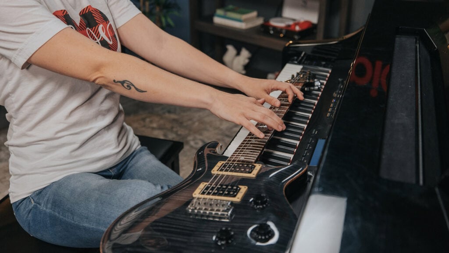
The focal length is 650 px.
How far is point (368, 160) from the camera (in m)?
1.348
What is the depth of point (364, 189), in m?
1.281
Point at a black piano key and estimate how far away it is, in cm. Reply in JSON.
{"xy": [276, 157], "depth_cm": 174.8}
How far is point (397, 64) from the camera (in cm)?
183.5
